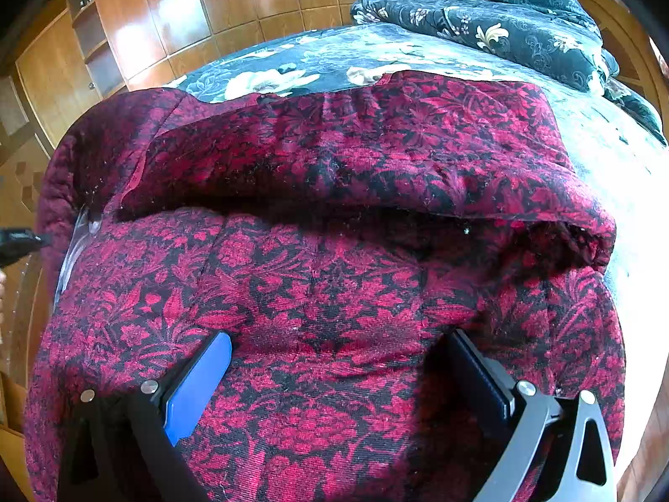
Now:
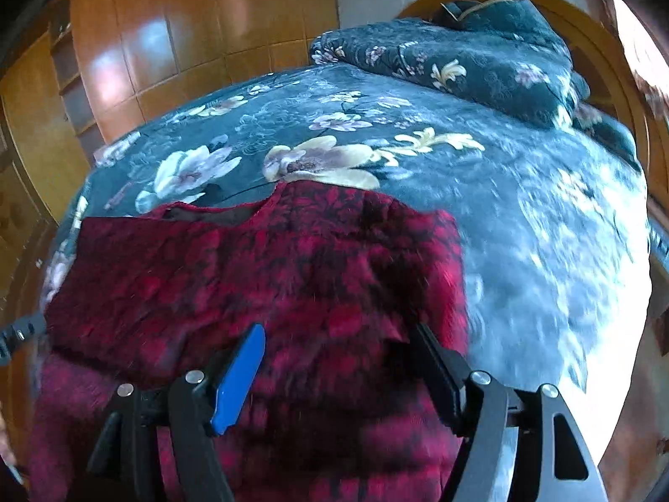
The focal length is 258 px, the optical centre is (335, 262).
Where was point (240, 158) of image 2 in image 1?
[318, 75]
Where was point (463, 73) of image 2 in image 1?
[506, 35]
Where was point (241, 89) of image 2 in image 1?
[289, 40]
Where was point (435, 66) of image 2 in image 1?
[479, 27]
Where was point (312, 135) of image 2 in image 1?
[384, 63]
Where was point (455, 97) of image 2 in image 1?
[498, 57]
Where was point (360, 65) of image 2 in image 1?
[404, 25]
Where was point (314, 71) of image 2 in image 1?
[360, 27]
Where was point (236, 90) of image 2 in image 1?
[283, 41]
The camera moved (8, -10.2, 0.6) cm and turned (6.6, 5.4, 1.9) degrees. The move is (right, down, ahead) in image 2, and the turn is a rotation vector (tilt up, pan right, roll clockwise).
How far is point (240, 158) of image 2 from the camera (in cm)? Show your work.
Same point in image 1: (318, 75)
Lens distortion: too large to triangulate
Estimated depth ≈ 36.5 cm
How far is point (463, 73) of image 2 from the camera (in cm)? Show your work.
Same point in image 1: (506, 35)
Lens distortion: too large to triangulate
Estimated depth ≈ 50.8 cm
